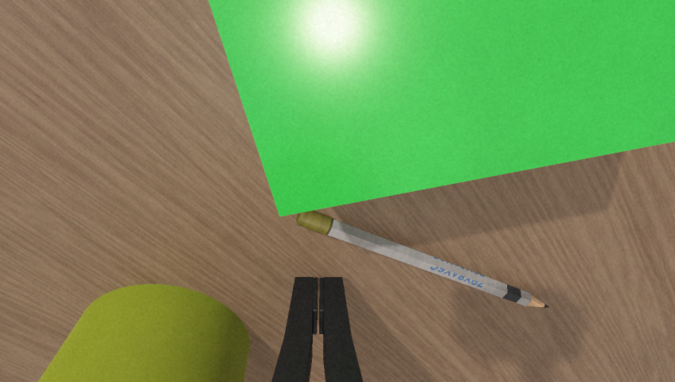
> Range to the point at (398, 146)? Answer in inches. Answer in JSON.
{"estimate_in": 3.1}
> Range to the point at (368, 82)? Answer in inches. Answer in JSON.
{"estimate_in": 2.8}
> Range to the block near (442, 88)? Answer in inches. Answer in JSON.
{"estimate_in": 2.9}
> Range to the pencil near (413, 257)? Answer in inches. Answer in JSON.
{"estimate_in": 5.5}
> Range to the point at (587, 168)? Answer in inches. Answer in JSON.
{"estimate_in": 5.2}
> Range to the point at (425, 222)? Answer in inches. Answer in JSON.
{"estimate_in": 5.5}
